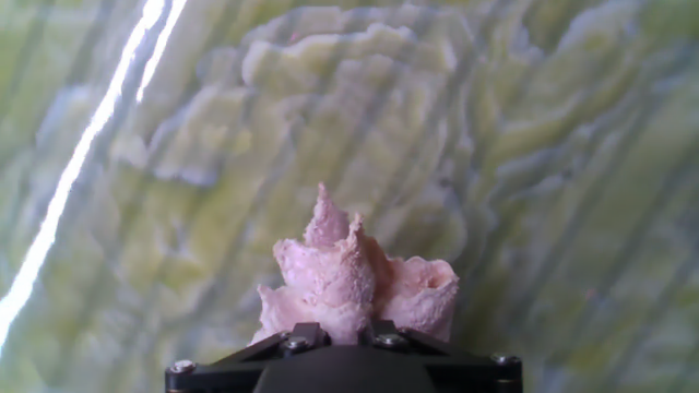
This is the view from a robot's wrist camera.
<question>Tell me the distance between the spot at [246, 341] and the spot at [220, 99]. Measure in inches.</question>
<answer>7.0 inches</answer>
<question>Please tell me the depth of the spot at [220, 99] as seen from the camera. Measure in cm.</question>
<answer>35.0 centimeters</answer>
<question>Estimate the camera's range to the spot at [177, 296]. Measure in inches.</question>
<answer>14.5 inches</answer>
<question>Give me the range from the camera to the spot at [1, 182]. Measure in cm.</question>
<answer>37.2 centimeters</answer>
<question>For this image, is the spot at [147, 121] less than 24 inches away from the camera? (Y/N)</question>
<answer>Y</answer>
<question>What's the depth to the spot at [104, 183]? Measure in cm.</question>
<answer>36.5 centimeters</answer>
